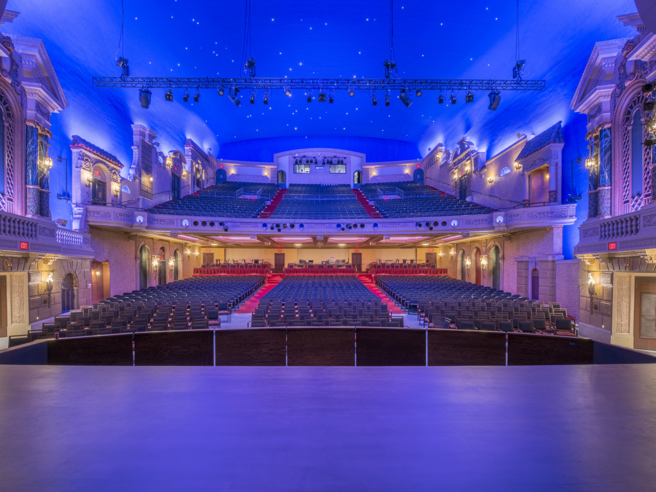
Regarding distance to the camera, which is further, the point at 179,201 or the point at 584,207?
the point at 179,201

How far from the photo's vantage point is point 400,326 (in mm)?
7377

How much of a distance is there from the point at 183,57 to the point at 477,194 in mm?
19772

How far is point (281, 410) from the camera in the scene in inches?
89.5

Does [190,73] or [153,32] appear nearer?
[153,32]

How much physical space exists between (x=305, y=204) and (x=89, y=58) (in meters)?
15.6

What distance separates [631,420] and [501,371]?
97cm

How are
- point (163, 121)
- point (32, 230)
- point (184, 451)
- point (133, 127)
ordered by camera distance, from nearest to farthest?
point (184, 451) → point (32, 230) → point (133, 127) → point (163, 121)

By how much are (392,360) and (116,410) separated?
3.62m

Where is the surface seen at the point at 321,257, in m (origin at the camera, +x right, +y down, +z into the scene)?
(-0.67, 1.07, 29.57)

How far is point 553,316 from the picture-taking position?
367 inches

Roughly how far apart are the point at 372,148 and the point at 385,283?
21.2 meters

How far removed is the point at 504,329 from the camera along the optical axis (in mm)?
7737

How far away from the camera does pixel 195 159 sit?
27.4 metres

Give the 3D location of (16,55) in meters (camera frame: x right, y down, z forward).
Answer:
(-9.79, -5.98, 9.66)

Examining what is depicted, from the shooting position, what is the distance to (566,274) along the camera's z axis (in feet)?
40.9

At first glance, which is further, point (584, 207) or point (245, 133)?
point (245, 133)

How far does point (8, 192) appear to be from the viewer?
9313 mm

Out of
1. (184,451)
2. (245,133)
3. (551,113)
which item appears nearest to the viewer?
(184,451)

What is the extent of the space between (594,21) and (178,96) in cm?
2183

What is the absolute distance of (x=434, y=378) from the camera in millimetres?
2916

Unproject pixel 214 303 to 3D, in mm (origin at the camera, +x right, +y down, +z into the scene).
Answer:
(-3804, 1935, 10500)

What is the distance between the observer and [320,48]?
1800cm
